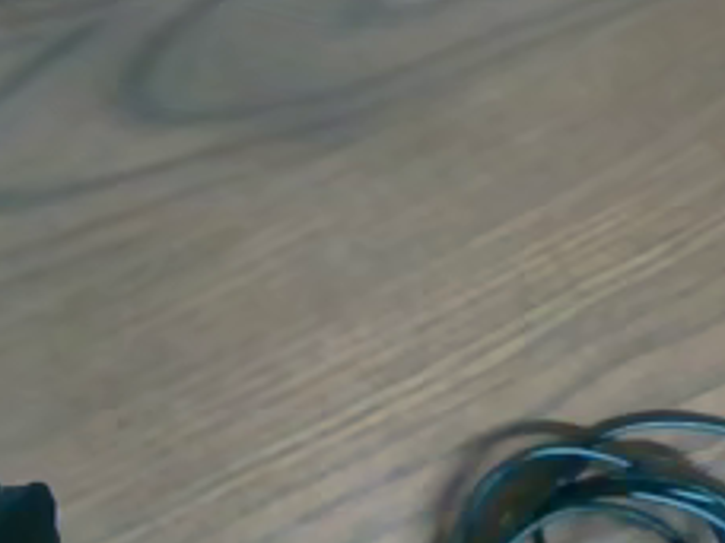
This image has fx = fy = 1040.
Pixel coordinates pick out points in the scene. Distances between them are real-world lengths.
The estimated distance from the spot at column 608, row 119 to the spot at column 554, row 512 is 0.177 m.
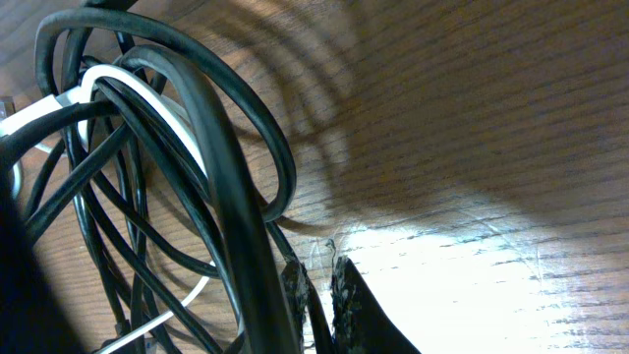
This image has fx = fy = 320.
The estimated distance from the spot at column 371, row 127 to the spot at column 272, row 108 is 0.039 m.
